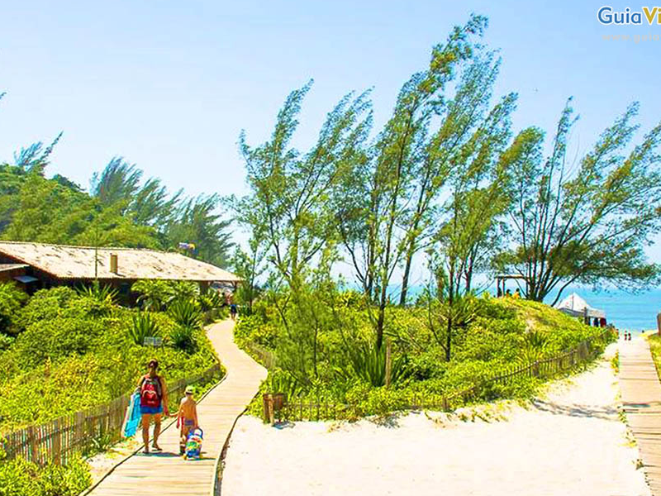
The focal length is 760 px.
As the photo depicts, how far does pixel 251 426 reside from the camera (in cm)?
1455

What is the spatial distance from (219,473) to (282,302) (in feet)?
28.6

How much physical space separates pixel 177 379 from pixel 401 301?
31.4 feet

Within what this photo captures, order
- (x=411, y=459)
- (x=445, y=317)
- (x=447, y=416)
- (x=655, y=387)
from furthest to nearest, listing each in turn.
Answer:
(x=445, y=317) > (x=655, y=387) > (x=447, y=416) > (x=411, y=459)

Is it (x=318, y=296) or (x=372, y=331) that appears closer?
(x=318, y=296)

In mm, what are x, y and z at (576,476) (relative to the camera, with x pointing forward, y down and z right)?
(11832, 3585, 3857)

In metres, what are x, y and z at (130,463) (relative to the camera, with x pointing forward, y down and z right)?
(10.78, 3.08, -2.85)

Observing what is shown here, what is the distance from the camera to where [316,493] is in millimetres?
10994

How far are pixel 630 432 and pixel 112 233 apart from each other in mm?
54534

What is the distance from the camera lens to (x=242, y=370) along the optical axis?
21977 mm

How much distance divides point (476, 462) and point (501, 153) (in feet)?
53.5

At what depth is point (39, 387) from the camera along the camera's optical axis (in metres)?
16.7

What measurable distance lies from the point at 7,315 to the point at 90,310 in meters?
3.34

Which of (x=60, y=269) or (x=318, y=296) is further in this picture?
(x=60, y=269)

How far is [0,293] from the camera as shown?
25868 mm

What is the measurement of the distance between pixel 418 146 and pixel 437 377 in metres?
6.94

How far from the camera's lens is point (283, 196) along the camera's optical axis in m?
28.3

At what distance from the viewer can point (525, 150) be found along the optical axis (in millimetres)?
38056

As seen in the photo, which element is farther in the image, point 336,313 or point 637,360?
point 637,360

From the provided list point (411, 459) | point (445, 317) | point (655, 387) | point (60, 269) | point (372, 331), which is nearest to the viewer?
point (411, 459)

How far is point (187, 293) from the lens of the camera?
35726 millimetres

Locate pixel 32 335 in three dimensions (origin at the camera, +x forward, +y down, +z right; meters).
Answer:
(23.44, 2.70, -9.23)

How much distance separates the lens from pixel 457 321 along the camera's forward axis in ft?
88.9
